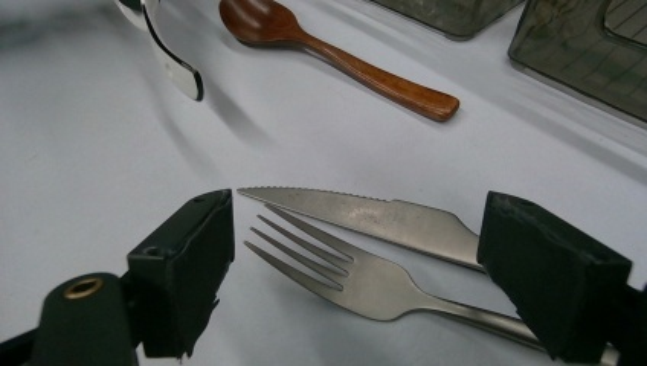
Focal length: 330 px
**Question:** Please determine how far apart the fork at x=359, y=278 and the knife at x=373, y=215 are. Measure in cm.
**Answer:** Around 2.8 cm.

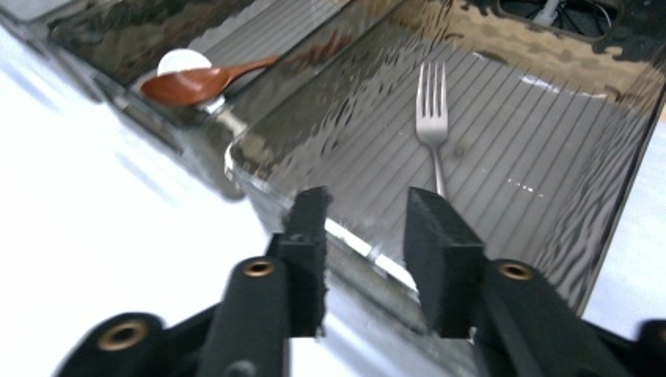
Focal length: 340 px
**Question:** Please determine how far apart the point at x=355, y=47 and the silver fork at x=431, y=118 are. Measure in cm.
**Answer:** Around 8.5 cm.

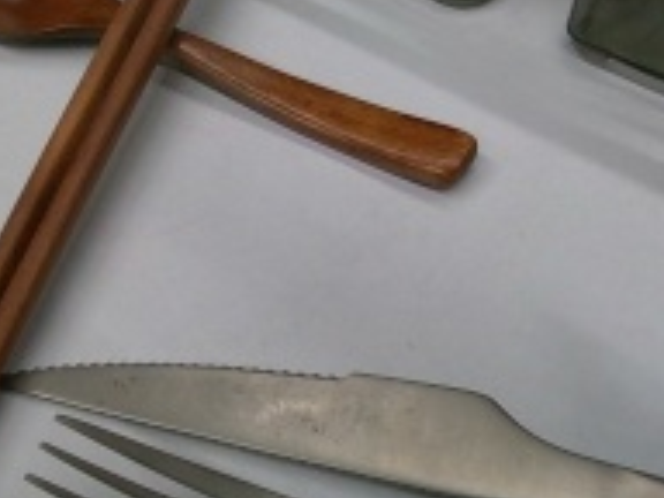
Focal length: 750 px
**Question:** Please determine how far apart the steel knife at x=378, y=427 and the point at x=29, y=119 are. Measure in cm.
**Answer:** Around 12.8 cm.

